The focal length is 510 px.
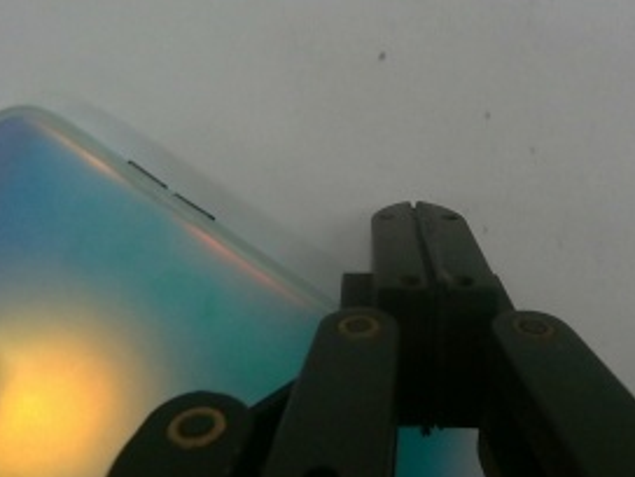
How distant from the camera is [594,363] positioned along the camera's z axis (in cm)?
6.1

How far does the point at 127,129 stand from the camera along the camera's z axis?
12.3cm

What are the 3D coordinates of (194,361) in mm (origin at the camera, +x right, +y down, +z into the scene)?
(-27, 27, 117)

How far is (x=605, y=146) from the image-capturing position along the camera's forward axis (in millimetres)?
107

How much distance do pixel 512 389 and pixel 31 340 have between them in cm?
10.8

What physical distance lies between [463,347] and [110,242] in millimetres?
84

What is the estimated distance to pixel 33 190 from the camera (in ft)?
0.408

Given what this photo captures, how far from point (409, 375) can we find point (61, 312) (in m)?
0.086

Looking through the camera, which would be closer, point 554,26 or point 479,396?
point 479,396

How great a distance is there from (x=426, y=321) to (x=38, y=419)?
0.095m

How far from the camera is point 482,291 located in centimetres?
7.3

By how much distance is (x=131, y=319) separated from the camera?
12.0cm

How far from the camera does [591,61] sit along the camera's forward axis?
0.109 metres

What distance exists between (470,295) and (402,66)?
0.064 metres

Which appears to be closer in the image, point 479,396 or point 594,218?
point 479,396

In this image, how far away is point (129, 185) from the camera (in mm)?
122

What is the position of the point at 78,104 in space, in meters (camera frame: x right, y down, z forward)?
(-0.056, -0.032, 0.125)

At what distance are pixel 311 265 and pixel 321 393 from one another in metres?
0.057

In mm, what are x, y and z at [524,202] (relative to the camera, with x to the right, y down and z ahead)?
(46, -8, 109)

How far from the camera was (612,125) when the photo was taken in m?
0.107
